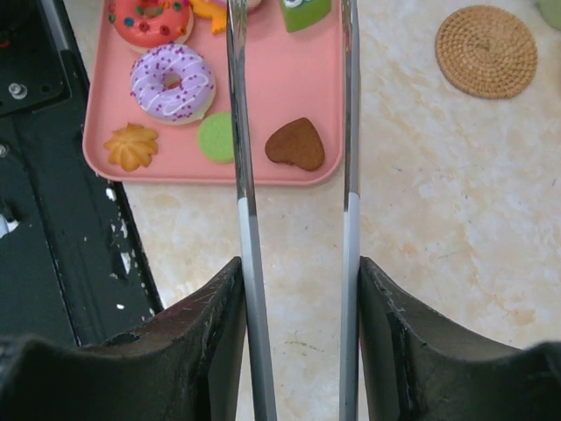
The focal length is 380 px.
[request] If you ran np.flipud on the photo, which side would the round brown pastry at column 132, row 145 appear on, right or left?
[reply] left
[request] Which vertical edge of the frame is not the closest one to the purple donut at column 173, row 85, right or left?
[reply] right
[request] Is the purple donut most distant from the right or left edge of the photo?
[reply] right
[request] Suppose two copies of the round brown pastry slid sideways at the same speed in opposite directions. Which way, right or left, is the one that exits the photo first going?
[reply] left
